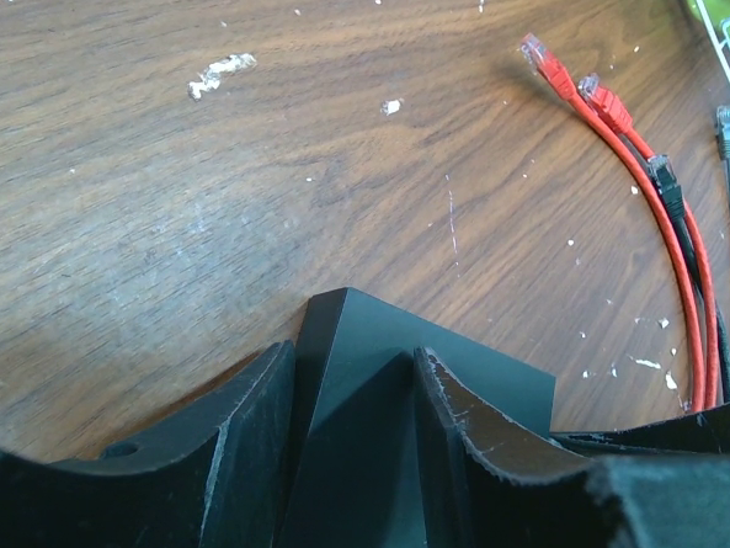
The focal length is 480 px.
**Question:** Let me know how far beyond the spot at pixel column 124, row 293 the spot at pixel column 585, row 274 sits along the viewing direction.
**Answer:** From the camera, the spot at pixel column 585, row 274 is more distant than the spot at pixel column 124, row 293 by 116 millimeters.

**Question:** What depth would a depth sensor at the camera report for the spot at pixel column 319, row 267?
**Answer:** The estimated depth of the spot at pixel column 319, row 267 from the camera is 167 millimeters.

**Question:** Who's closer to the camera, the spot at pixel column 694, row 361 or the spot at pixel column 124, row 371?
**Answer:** Of the two, the spot at pixel column 694, row 361 and the spot at pixel column 124, row 371, the one nearest the camera is the spot at pixel column 124, row 371.

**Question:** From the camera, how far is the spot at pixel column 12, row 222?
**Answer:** In camera coordinates, the spot at pixel column 12, row 222 has a depth of 123 millimeters.

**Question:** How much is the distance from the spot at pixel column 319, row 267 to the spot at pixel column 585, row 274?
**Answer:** distance from the spot at pixel column 319, row 267 to the spot at pixel column 585, row 274 is roughly 156 millimeters

